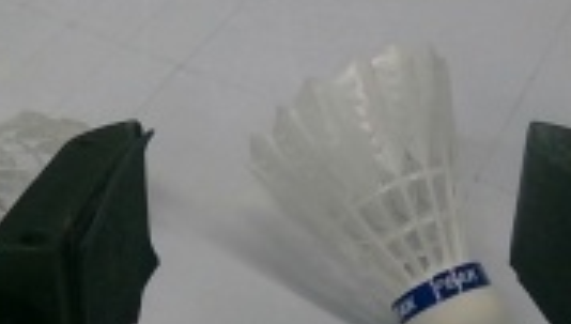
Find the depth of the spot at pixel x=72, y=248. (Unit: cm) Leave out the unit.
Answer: 7.3
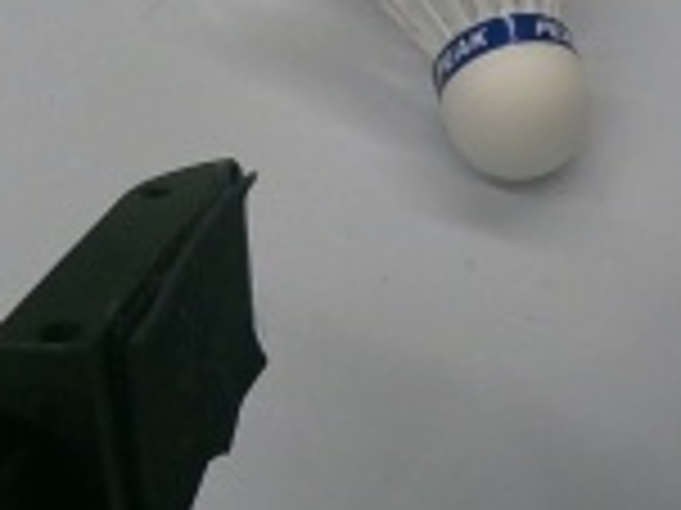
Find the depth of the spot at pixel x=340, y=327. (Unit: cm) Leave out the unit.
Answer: 16.0
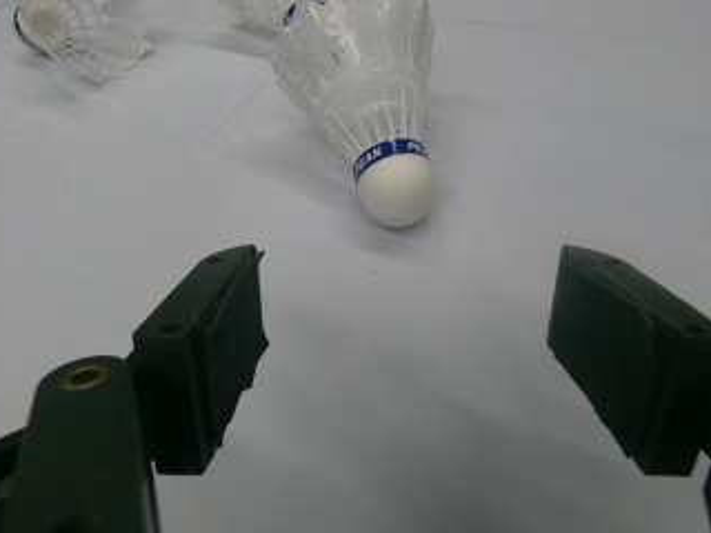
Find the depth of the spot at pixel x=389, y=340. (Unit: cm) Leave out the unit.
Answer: 13.8
